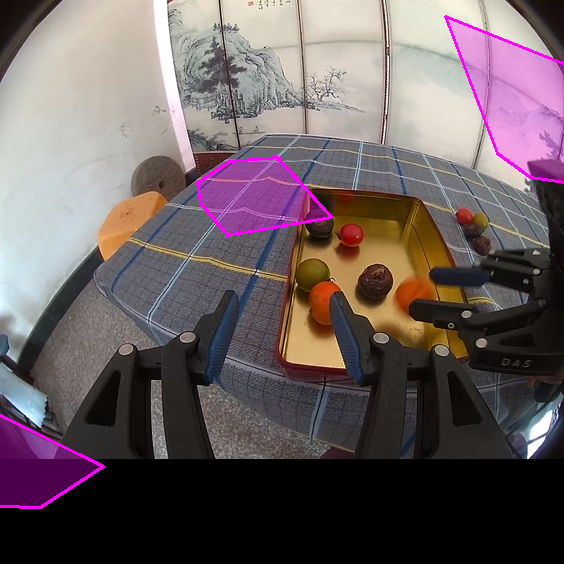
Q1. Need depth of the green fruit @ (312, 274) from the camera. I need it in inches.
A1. around 8.3in

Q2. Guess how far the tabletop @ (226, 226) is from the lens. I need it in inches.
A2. around 12.7in

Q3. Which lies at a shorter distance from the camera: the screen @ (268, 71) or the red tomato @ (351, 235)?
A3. the red tomato

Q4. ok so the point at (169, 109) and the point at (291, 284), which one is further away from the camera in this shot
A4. the point at (169, 109)

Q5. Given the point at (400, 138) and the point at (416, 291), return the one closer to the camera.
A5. the point at (416, 291)

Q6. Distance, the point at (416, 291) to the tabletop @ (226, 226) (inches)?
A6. around 10.6in

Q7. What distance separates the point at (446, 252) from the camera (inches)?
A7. around 7.7in

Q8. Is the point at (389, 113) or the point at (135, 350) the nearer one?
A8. the point at (135, 350)

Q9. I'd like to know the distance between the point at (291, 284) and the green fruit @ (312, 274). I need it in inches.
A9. around 0.9in

